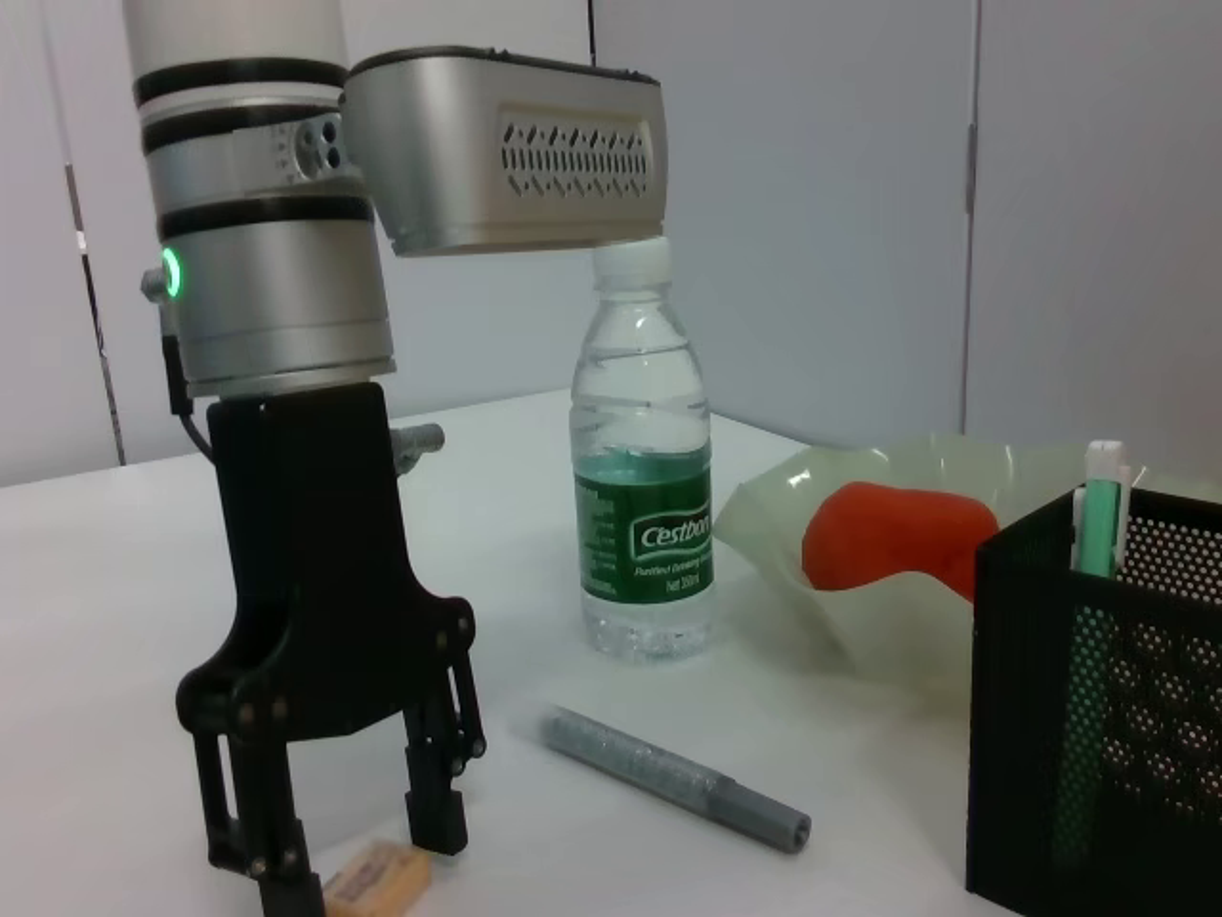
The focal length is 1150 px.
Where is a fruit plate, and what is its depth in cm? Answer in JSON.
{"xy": [883, 625], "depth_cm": 43.8}
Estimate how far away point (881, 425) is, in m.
0.750
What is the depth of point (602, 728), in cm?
41.8
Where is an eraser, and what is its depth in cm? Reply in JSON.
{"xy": [379, 875], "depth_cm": 34.7}
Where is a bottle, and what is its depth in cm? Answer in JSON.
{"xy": [644, 469], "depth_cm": 46.8}
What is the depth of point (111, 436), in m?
0.861
